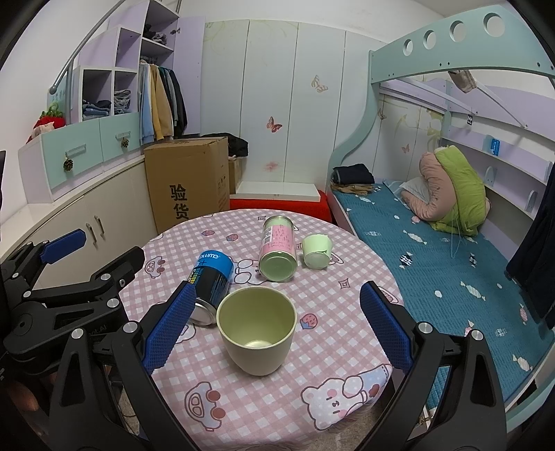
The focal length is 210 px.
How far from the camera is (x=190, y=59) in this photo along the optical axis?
48.17 inches

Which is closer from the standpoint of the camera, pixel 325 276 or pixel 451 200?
pixel 325 276

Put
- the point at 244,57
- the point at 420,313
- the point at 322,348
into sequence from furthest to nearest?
the point at 244,57
the point at 420,313
the point at 322,348

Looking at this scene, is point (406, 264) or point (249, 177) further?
point (249, 177)

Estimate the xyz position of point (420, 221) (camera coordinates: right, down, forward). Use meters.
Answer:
(0.990, -0.017, 1.248)

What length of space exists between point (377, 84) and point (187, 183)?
1.618 meters

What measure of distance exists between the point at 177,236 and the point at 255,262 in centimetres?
21.6

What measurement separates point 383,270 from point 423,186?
130.3 centimetres

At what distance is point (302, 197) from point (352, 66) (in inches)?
47.11

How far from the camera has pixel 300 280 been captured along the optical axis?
0.384 meters

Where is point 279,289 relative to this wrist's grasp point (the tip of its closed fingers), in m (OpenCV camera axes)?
(0.002, 0.078, 0.232)

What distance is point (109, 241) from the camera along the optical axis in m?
0.792

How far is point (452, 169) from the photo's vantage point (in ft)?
3.520

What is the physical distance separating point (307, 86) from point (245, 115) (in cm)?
55.1

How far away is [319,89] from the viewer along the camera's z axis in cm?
144.0

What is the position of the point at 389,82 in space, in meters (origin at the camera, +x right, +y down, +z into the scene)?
(0.926, -1.180, 1.307)

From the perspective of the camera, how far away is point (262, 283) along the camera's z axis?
372 millimetres

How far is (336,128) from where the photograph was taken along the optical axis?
159.6 cm

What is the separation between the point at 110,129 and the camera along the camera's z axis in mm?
783

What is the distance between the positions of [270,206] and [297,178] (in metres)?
0.437

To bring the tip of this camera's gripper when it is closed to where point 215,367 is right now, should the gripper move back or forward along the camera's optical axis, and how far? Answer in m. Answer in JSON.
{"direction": "forward", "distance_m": 0.094}

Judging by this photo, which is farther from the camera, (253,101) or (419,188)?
(253,101)

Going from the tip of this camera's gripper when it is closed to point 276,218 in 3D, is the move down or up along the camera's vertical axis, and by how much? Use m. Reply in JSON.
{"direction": "up", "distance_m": 0.048}

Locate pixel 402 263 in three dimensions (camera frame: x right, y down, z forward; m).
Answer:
(0.583, 0.186, 0.863)

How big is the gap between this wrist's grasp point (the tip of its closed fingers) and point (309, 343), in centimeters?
19.6

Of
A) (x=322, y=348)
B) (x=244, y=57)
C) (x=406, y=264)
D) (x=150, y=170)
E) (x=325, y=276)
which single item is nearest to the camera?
(x=322, y=348)

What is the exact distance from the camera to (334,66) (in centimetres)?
133.2
